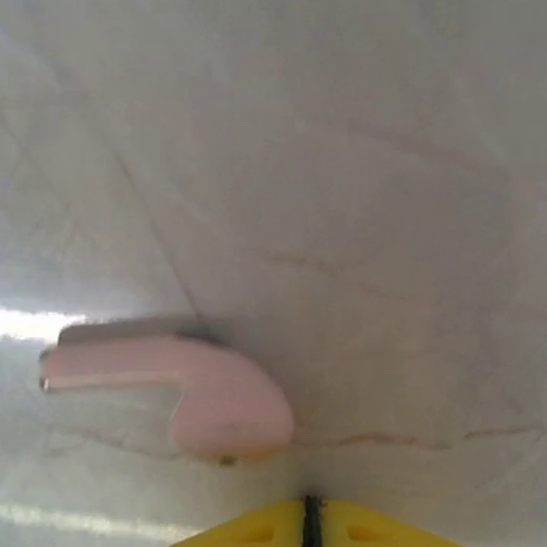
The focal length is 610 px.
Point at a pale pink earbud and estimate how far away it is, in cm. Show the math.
Location: (232, 415)
Edges: (78, 343), (291, 437)
Size in the image = sqrt((291 - 78)**2 + (437 - 343)**2) = 233 px
True size ~ 3.2 cm
Depth = focal length * true size / size in the image = 610 * 3.2 / 233 = 8.4 cm
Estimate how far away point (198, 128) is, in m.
0.069
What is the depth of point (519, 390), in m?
0.082
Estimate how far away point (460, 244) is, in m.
0.074
